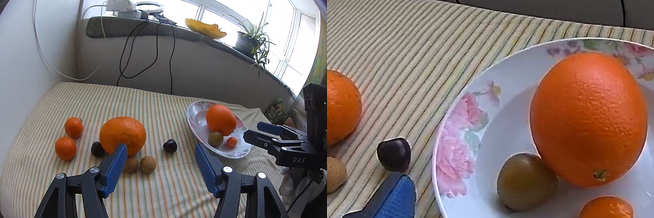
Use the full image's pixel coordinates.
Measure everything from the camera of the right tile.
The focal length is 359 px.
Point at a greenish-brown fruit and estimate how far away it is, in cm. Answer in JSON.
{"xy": [527, 181], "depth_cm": 18.7}
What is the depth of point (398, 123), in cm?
26.6
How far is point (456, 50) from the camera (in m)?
0.32
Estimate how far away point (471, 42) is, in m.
0.33
